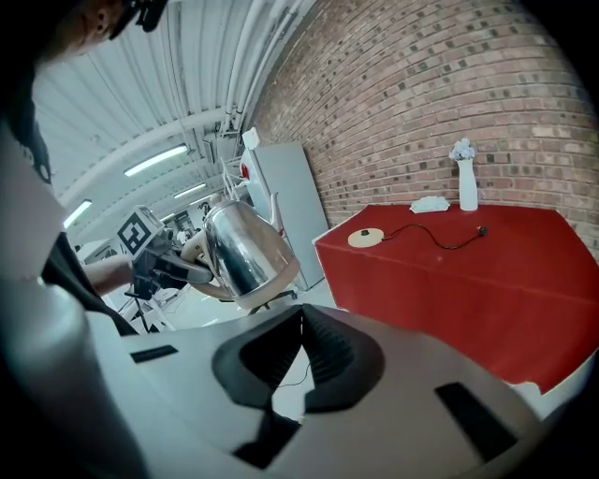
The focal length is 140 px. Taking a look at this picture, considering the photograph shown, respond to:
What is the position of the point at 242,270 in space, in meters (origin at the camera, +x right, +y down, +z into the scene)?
(-0.092, 0.055, 0.213)

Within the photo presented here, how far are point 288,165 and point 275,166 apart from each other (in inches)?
5.26

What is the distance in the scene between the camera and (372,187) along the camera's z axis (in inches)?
38.21

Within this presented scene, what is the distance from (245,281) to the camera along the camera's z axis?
214 millimetres

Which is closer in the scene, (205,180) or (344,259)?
(344,259)

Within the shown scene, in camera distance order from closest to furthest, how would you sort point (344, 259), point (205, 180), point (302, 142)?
point (344, 259), point (302, 142), point (205, 180)

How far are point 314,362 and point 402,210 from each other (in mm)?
907

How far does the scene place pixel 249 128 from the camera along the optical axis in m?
2.21

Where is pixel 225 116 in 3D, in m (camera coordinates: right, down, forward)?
(-1.175, -1.871, 1.644)

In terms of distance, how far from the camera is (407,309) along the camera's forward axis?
408 millimetres

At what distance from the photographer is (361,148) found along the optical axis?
878 mm

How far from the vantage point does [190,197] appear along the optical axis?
393.2 cm

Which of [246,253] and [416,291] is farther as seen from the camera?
[416,291]

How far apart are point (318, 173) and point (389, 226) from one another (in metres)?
1.00

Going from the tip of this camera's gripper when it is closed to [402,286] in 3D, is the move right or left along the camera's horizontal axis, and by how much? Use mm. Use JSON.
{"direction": "right", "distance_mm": 349}

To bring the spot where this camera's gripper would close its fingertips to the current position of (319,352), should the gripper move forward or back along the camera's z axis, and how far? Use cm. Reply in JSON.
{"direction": "back", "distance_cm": 2.8}

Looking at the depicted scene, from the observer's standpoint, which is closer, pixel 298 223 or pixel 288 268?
pixel 288 268

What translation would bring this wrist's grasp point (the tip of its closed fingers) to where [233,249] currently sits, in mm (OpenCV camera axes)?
(-100, -33, 105)

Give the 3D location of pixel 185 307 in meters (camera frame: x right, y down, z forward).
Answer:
(-2.119, 1.306, 2.021)

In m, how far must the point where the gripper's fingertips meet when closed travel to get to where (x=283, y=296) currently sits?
1.46

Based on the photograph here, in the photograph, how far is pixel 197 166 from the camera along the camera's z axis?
10.951 feet

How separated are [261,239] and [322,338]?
17.9 cm

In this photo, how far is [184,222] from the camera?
12.889ft

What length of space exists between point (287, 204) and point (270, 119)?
134.2cm

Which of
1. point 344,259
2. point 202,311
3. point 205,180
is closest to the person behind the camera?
point 344,259

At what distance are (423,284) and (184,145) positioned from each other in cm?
328.9

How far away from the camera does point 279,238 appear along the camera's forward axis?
0.835ft
